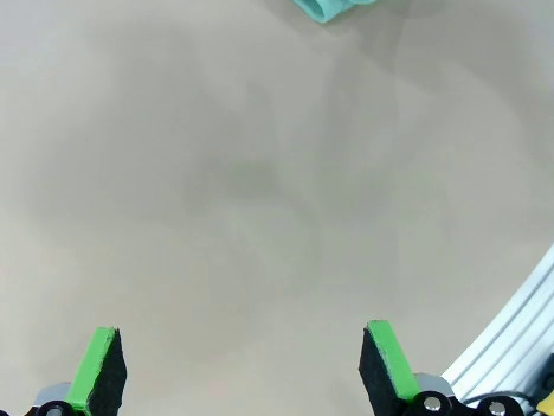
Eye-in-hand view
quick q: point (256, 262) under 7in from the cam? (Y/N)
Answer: N
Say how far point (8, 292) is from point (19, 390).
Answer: 4in
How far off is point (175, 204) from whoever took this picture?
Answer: 13in
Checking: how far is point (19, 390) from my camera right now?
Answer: 12in
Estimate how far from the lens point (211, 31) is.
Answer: 13in
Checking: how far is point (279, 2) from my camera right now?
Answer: 13in
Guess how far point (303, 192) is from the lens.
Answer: 13in
